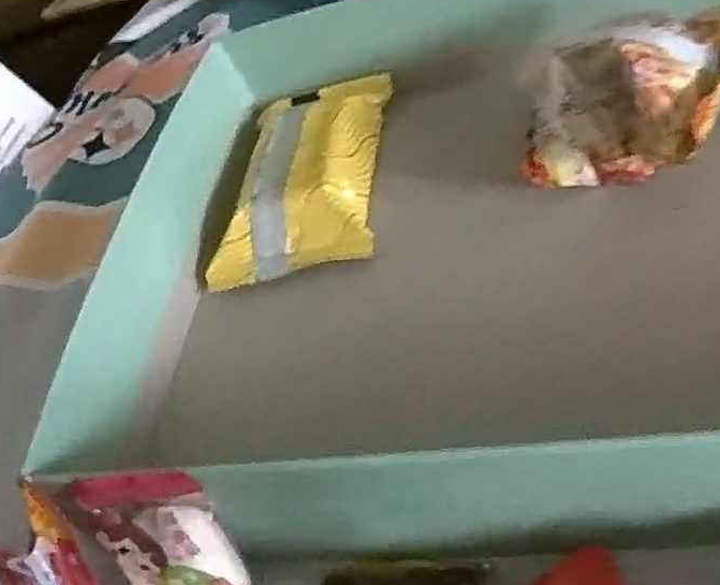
From where the picture was taken, pixel <120, 233> is about 292 millimetres away.
A straight line from pixel <519, 383> to pixel <640, 213> would be 84 millimetres long.
The z-distance from the camera to pixel <102, 419> is 266 millimetres.
The actual distance between pixel <97, 293> and pixel <120, 233> is close to 29 millimetres.
Pixel <519, 383> has a depth from the camera of 250 millimetres.
Of pixel <379, 327> and pixel <201, 108>, the more remote from the camera is pixel <201, 108>.
